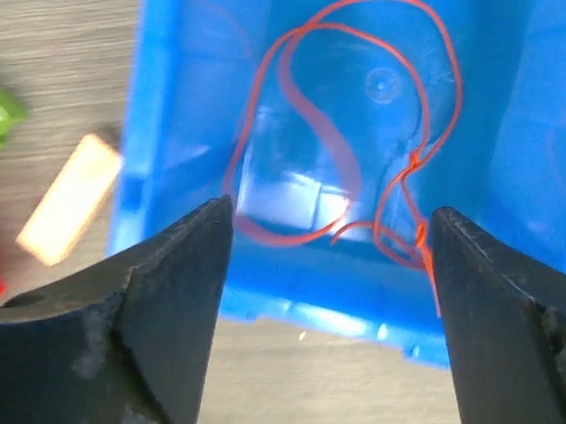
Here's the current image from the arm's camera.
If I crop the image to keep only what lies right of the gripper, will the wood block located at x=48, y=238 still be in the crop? no
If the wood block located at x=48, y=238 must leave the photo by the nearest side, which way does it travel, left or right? left
